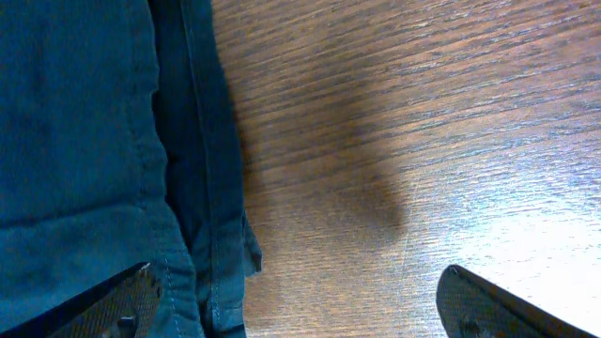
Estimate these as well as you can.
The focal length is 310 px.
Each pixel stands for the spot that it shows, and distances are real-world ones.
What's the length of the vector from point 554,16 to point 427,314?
~11.2 centimeters

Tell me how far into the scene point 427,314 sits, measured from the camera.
That's 12.0 centimeters.

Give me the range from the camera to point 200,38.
11.8 centimeters from the camera.

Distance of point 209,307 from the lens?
Looks like 13.9 centimeters.

